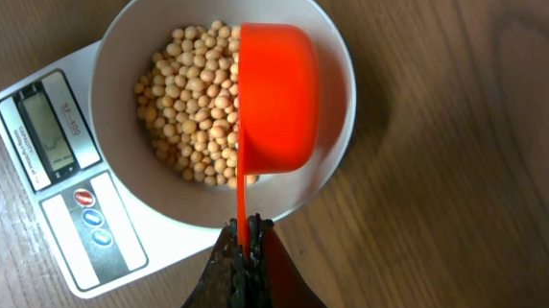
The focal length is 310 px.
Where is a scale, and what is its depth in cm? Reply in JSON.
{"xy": [114, 241], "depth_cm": 20.2}
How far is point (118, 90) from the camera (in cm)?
15.4
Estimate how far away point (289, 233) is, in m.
0.22
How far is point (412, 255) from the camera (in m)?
0.22
